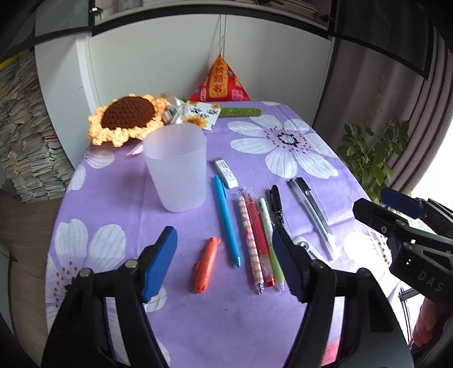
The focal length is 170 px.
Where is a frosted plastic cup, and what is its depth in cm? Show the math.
Location: (173, 150)
Endpoints: (150, 174), (206, 160)
Apparent span = √((206 − 150)² + (174 − 160)²) = 58 px
Physical span ≈ 6.4 cm
Distance from the camera = focal length × physical span ÷ apparent span = 170 × 6.4 ÷ 58 = 18.8 cm
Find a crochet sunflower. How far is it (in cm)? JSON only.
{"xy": [129, 117], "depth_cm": 29.1}
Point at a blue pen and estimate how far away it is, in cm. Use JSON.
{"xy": [220, 194], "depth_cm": 24.3}
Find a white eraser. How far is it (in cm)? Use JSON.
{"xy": [227, 177], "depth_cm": 26.5}
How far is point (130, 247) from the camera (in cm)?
18.5
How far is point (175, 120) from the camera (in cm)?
30.9
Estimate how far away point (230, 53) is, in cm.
52.8
